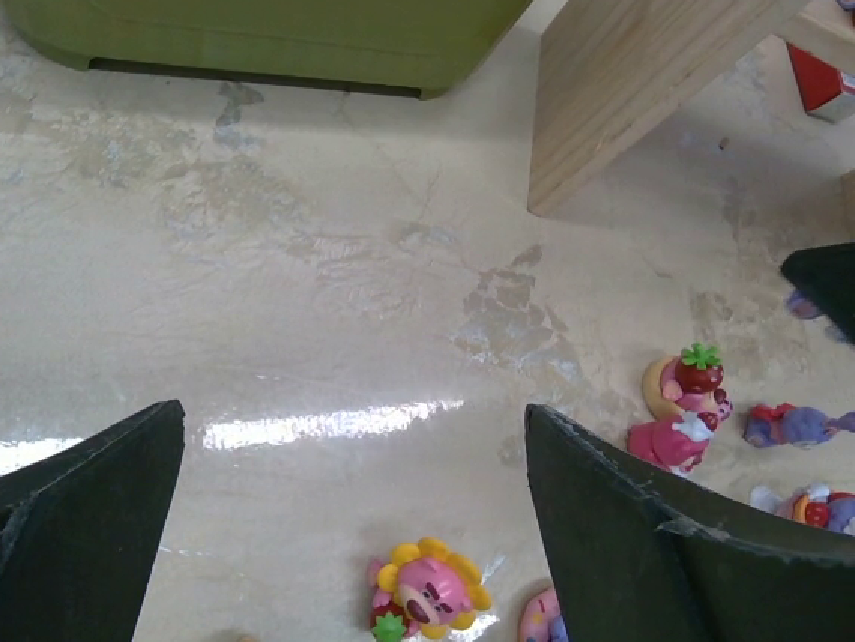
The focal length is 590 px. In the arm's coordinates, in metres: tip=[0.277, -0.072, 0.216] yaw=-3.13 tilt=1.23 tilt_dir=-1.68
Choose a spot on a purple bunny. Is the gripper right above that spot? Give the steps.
Purple bunny: at (806, 427)
Spot straight below the gripper: (250, 487)
Gap right in the picture ~ 0.396 m
Gap up in the picture ~ 0.048 m
Picture right, in the arm's axes = (cos(yaw), sin(yaw)) = (cos(-3.13), sin(-3.13)) = (-1.000, -0.012)
Picture up, in the arm's axes = (-sin(yaw), cos(yaw)) = (0.012, -1.000)
Move = gap right * picture right + gap up * picture up = 0.396 * (-1.000, -0.012) + 0.048 * (0.012, -1.000) = (-0.395, -0.053) m
Goal = tip + move = (0.277, -0.072) + (-0.395, -0.053) = (-0.118, -0.125) m
Length of the move = sqrt((-0.395)**2 + (-0.053)**2) = 0.399 m
Lined up (within 0.02 m)? 0.399 >= 0.02, so no
